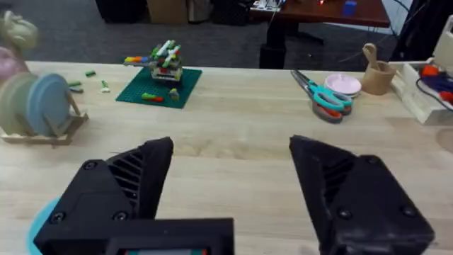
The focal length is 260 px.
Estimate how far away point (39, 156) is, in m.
0.47
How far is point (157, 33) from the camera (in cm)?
298.6
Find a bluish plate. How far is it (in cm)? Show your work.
Position in the image: (47, 103)
Edge pixels: (48, 74), (48, 135)
Size in the image = 135 - 74 = 61 px
Real size ≈ 11.0 cm
Distance = focal length · real size / size in the image = 260 · 11.0 / 61 = 46.9 cm
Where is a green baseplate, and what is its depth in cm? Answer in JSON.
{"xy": [142, 85], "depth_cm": 62.9}
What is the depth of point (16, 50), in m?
0.58
